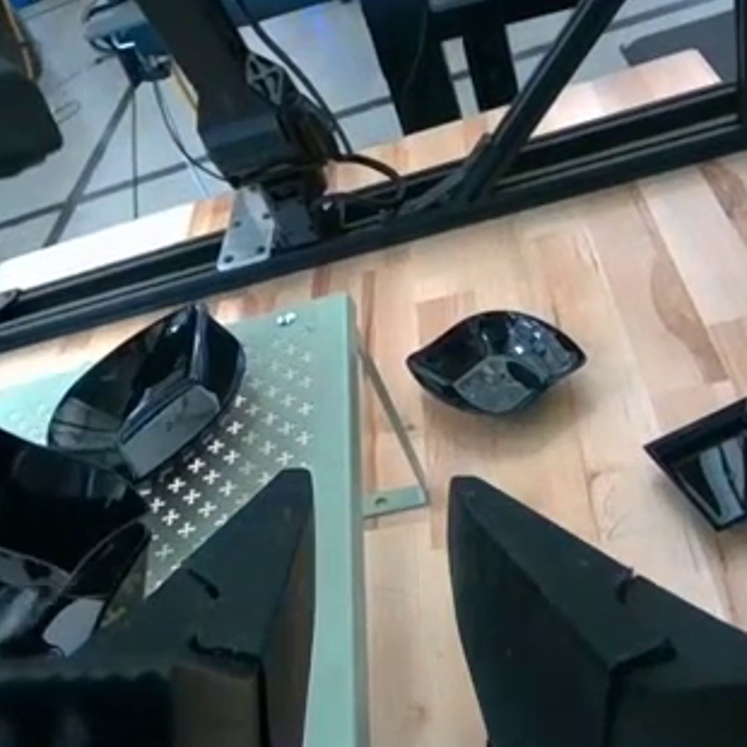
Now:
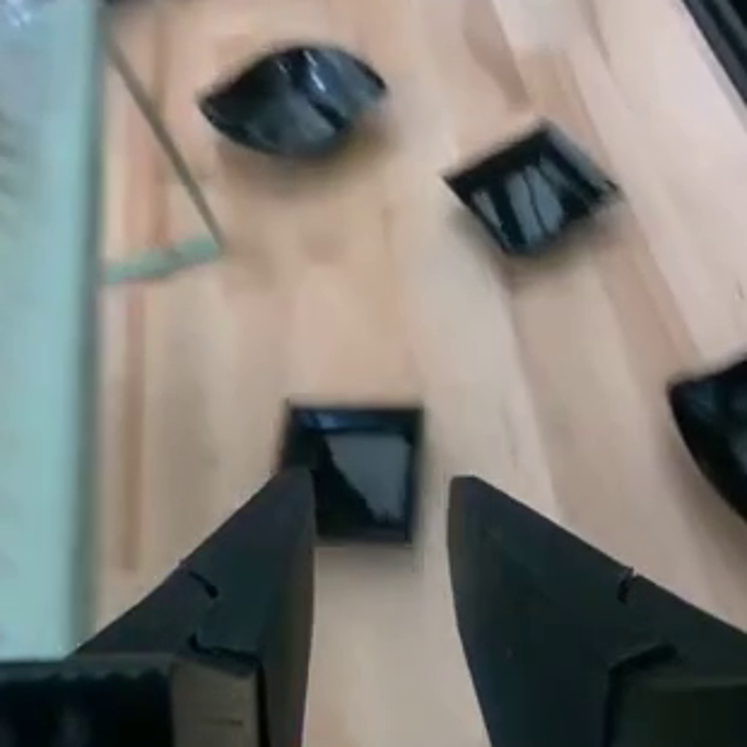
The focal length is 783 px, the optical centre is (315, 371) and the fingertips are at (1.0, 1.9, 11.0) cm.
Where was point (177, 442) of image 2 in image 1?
[389, 692]
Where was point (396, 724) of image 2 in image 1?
out of view
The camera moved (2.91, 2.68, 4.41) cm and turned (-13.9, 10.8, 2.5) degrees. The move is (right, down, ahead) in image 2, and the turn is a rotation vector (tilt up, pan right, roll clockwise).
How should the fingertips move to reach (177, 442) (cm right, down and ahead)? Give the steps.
In image 1: (389, 692)
Lens distortion: small
With the camera's turn undone = (389, 692) rotated by (13.9, -10.8, -2.5) degrees = (249, 486)
Disparity in x = 249 - 177 = 72 px
Pixels from centre = 249 - 315 = -66 px
Depth = (focal length × move right - pixels from centre × move ahead) / disparity = (783 × 2.91 - (-66) × 4.41) / 72 = (2278.53 - (-291.06)) / 72 = 2569.59 / 72 = 35.7 cm
Right of the camera = (x - centre x) × depth / focal length = (177 - 315) × 35.7 / 783 = -6.3 cm
Down from the camera = (y - centre y) × depth / focal length = (442 - 371) × 35.7 / 783 = 3.2 cm
Offset = (right, down, depth) - fingertips = (-6.3, 3.2, 35.7) - (1.0, 1.9, 11.0) = (-7.3, 1.3, 24.7) cm
Between the fingers? no
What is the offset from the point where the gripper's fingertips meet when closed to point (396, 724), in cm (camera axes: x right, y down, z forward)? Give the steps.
In image 1: out of view, so can't triangulate
Depth by eye ≈ 28.1 cm
Right of the camera = (x - centre x) × depth / focal length = (396 - 315) × 28.1 / 783 = 2.9 cm
Down from the camera = (y - centre y) × depth / focal length = (724 - 371) × 28.1 / 783 = 12.7 cm
Offset = (right, down, depth) - fingertips = (2.9, 12.7, 28.1) - (1.0, 1.9, 11.0) = (1.9, 10.8, 17.1) cm
Between the fingers? no
